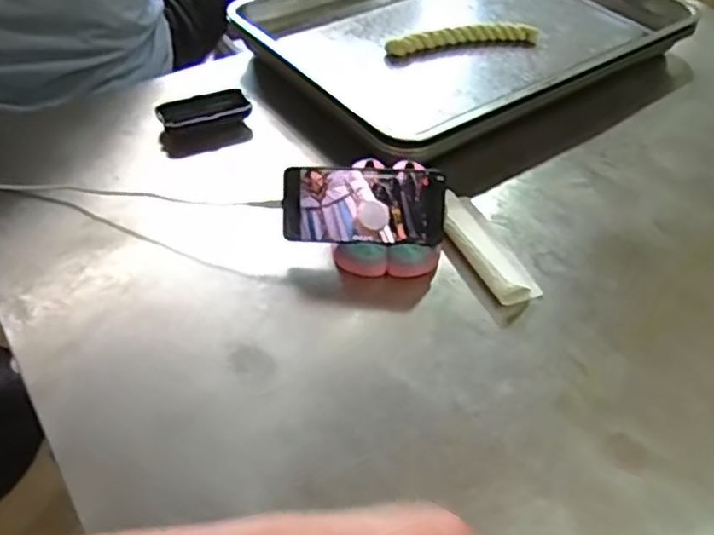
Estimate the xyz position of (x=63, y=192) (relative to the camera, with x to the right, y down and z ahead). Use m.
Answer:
(-0.316, -0.081, 0.712)

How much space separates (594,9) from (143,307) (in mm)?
813

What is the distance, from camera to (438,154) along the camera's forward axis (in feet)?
2.45

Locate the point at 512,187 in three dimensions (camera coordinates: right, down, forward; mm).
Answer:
(182, -93, 767)

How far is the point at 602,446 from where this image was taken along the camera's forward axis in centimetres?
53.2

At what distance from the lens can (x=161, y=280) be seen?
63.8 centimetres

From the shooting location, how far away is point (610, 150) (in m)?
0.80

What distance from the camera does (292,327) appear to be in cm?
61.2

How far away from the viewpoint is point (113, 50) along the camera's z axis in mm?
962

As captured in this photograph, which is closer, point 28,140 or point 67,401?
point 67,401

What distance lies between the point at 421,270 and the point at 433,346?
87 mm

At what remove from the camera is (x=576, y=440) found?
21.07 inches

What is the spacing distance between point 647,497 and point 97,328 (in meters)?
0.48

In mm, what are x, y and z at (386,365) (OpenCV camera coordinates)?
(27, 88, 590)

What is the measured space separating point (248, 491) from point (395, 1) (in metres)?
0.77

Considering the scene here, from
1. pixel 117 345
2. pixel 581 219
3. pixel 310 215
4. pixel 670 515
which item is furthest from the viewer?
pixel 581 219

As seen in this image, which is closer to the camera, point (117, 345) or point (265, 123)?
point (117, 345)

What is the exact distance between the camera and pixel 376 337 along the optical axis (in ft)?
2.00

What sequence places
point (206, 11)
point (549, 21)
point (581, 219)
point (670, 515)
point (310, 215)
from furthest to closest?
1. point (206, 11)
2. point (549, 21)
3. point (581, 219)
4. point (310, 215)
5. point (670, 515)

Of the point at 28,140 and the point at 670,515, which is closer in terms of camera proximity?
the point at 670,515

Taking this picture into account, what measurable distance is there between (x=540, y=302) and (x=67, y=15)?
0.72 m

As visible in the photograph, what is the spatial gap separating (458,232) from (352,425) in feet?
0.75

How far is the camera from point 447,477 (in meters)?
0.52
